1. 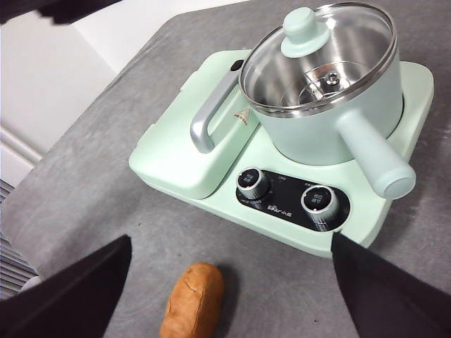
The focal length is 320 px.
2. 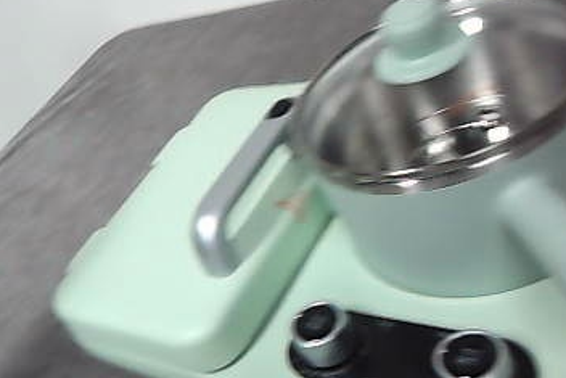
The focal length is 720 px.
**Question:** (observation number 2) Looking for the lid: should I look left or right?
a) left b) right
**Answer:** b

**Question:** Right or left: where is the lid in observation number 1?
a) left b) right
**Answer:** b

